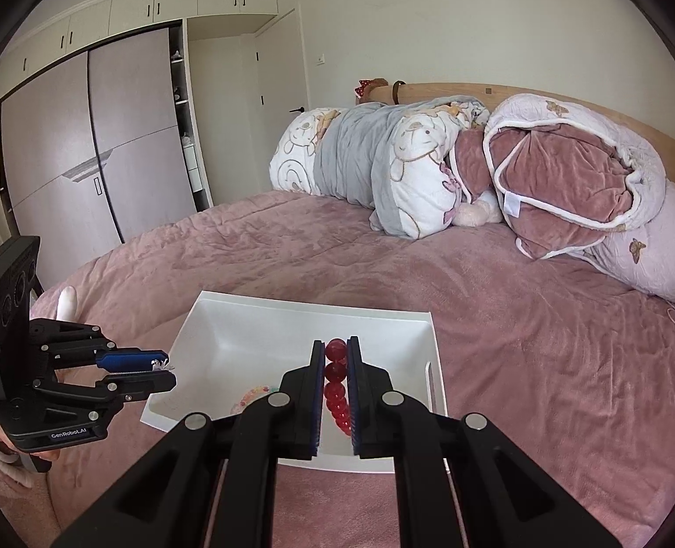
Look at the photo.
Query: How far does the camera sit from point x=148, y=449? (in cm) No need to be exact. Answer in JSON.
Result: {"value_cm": 22}
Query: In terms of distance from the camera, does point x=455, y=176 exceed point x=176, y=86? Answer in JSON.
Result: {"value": false}
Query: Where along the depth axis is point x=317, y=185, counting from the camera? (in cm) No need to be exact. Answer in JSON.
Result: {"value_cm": 111}
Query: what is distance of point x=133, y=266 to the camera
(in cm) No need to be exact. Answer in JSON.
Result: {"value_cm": 72}
